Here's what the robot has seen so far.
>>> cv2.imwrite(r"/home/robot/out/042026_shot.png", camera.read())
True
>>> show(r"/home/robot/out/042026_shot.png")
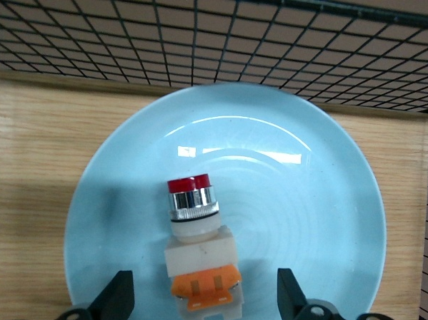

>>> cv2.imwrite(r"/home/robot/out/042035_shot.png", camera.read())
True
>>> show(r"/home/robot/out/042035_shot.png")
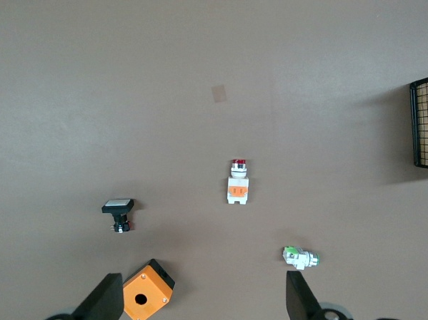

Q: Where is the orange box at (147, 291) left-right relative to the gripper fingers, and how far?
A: 4.9 in to the left
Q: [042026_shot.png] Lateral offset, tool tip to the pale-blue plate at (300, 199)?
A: 2.4 in to the right
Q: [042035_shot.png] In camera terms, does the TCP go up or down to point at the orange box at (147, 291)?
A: down
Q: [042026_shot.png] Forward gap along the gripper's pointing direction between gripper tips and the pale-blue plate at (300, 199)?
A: ~0.7 in
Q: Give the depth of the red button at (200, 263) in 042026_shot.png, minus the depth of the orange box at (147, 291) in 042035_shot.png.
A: -13.5 in
